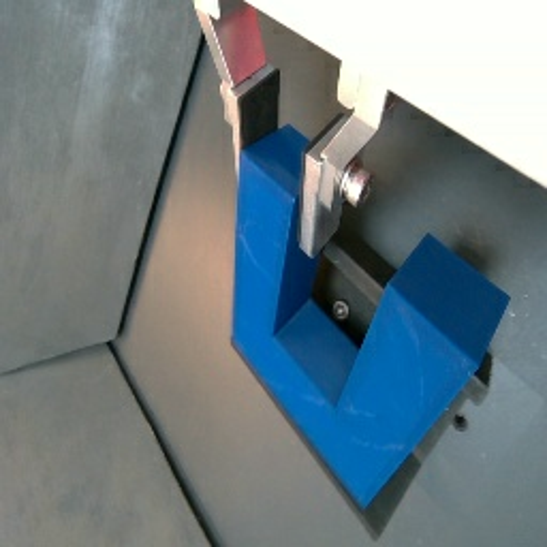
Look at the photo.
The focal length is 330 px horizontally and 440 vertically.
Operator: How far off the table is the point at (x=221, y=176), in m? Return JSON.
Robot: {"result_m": 0.000}
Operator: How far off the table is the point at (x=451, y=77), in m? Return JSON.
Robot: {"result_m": 0.130}
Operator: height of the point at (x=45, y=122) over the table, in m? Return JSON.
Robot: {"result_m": 0.077}
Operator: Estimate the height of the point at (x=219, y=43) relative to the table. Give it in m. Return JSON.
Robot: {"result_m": 0.113}
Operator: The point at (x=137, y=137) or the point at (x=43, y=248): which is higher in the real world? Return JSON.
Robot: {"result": "point at (x=43, y=248)"}
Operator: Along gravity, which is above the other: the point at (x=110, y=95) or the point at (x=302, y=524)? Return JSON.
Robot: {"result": "point at (x=110, y=95)"}
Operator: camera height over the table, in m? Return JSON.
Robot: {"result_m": 0.201}
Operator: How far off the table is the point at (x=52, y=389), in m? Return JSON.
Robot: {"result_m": 0.052}
